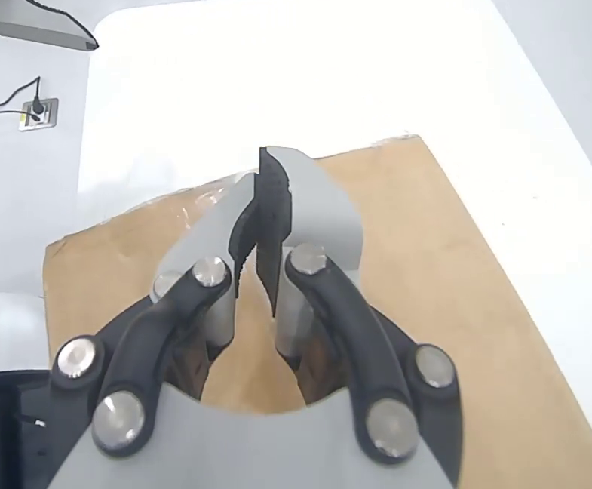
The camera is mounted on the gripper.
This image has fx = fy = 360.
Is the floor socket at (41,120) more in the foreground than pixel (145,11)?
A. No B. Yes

A

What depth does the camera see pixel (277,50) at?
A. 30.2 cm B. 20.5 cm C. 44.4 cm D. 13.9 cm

C

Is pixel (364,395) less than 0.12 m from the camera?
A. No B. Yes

B

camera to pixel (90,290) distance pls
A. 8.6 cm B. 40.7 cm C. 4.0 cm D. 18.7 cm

D

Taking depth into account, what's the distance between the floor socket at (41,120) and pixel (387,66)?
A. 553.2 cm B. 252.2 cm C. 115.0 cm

C

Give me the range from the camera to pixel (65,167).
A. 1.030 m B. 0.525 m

A

